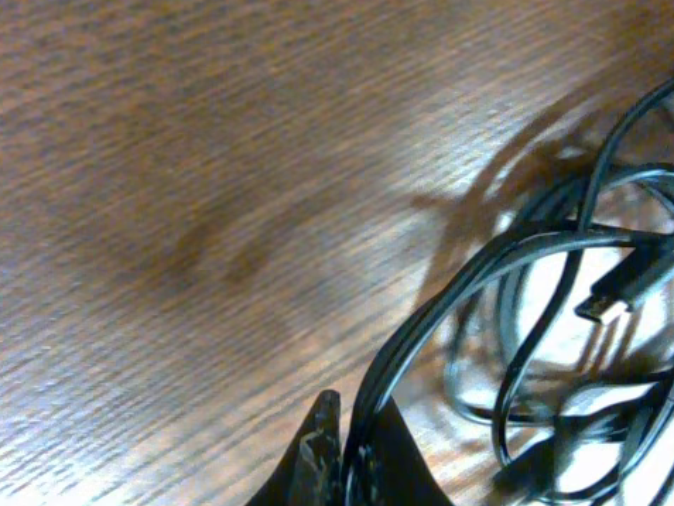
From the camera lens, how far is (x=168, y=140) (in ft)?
0.286

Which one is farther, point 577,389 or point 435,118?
point 577,389

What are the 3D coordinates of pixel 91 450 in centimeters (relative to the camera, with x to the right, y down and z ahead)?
(-5.1, 4.1, 9.8)

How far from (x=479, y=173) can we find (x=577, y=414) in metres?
0.087

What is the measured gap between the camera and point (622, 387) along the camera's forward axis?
0.140 meters

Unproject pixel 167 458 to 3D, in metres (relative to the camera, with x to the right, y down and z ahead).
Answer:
(-0.037, 0.046, 0.104)

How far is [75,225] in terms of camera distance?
8.6cm

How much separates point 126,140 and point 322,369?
65mm

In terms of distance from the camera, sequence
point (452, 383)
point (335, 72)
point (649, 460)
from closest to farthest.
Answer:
point (335, 72), point (452, 383), point (649, 460)

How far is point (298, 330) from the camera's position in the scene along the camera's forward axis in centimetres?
10.6

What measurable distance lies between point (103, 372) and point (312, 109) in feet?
0.222

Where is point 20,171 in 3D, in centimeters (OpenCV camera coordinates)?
(-5.4, -1.4, 8.1)

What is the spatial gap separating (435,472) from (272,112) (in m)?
0.108

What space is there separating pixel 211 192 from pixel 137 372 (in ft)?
0.132

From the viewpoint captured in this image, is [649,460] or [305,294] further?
[649,460]

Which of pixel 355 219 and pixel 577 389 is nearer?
pixel 355 219

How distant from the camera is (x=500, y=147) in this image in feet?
0.366

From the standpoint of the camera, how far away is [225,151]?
91 millimetres

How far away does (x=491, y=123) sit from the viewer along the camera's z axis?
0.357 ft

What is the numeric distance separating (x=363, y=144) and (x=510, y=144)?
40 mm

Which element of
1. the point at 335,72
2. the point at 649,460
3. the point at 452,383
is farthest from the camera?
the point at 649,460

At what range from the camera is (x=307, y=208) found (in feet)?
0.327

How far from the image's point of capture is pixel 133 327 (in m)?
0.094
